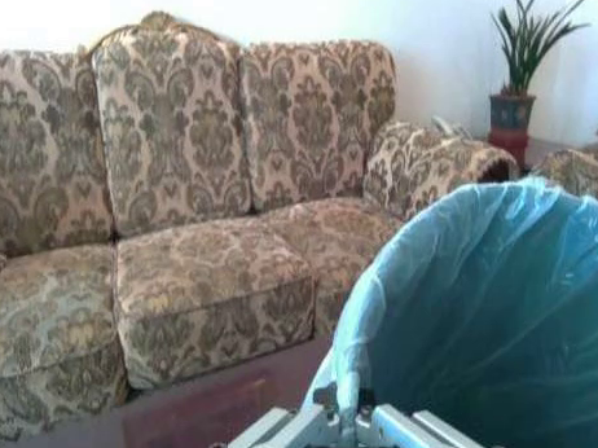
[INFO] the spot at x=290, y=293 depth from viewpoint (cm): 127
[INFO] the spot at x=290, y=293 distance from the spot at x=372, y=126 (cm): 95
[INFO] the spot at x=97, y=409 camera distance (cm): 108
[INFO] the spot at x=158, y=49 camera range (cm): 166
[INFO] the spot at x=372, y=126 distance from viewpoint (cm): 199
[INFO] depth at the spot at x=225, y=223 (cm): 169
[INFO] depth at the spot at x=572, y=131 (cm): 295
